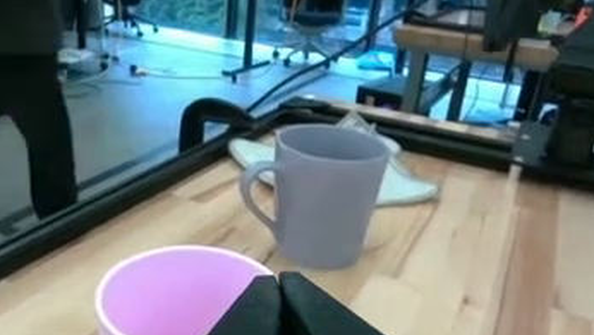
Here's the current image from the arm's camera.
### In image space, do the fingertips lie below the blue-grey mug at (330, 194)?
yes

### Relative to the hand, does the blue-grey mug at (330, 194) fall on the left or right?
right

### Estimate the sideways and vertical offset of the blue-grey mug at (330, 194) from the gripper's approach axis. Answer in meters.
0.068 meters right, 0.081 meters down

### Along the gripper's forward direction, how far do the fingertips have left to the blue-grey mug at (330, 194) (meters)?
0.294 meters

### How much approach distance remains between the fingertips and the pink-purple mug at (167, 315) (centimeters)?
15.3 centimeters

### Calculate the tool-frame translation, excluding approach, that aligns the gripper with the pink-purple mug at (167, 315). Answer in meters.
0.040 meters left, 0.097 meters down

